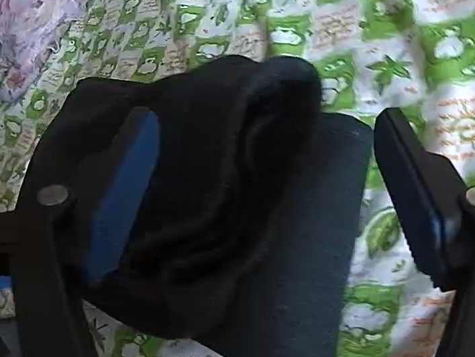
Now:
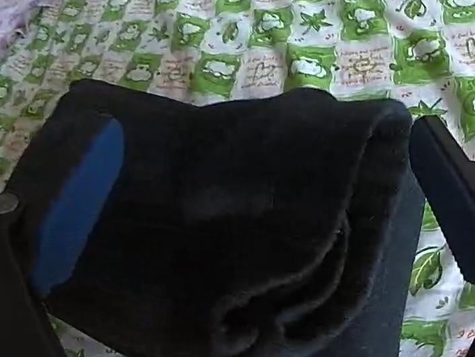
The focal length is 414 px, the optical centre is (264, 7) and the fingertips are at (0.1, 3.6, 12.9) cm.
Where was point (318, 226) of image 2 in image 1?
[209, 180]
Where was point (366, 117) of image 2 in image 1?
[253, 77]
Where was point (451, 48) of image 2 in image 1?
out of view
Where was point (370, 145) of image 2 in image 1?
[263, 102]
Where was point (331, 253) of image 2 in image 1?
[226, 207]
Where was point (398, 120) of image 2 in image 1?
[294, 79]
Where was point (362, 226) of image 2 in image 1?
[268, 183]
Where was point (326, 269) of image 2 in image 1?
[224, 222]
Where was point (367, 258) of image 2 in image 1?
[263, 213]
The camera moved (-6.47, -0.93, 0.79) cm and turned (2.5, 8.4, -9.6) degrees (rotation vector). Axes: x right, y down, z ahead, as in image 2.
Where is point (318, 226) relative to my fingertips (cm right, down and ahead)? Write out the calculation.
In image 1: (209, 180)
Lens distortion: large, but it mostly cancels out here
Without the rotation = (209, 180) rotated by (-2.5, -8.4, 9.6) degrees = (112, 191)
Disparity in x = 112 - 318 = -206 px
Pixels from centre = 112 - 264 = -152 px
Depth = (focal length · move right - pixels from centre · move ahead) / disparity = (414 · (-6.47) - (-152) · 0.79) / (-206) = (-2678.58 - (-120.08)) / (-206) = -2558.5 / (-206) = 12.4 cm
Right of the camera ≈ 1.8 cm
Down from the camera ≈ 7.3 cm
From the fingertips = (right, down, depth) - fingertips = (1.8, 7.3, 12.4) - (0.1, 3.6, 12.9) = (1.7, 3.7, -0.5) cm
Is that point where the fingertips would close? no
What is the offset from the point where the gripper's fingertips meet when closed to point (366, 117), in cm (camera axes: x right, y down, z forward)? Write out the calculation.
In image 1: (253, 77)
Lens distortion: small
Without the rotation = (253, 77) rotated by (-2.5, -8.4, 9.6) degrees = (178, 89)
Disparity in x = 178 - 366 = -188 px
Pixels from centre = 178 - 264 = -86 px
Depth = (focal length · move right - pixels from centre · move ahead) / disparity = (414 · (-6.47) - (-86) · 0.79) / (-188) = (-2678.58 - (-67.94)) / (-188) = -2610.64 / (-188) = 13.9 cm
Right of the camera ≈ 3.6 cm
Down from the camera ≈ 3.9 cm
From the fingertips = (right, down, depth) - fingertips = (3.6, 3.9, 13.9) - (0.1, 3.6, 12.9) = (3.5, 0.3, 1.0) cm
Is that point where the fingertips would close? maybe
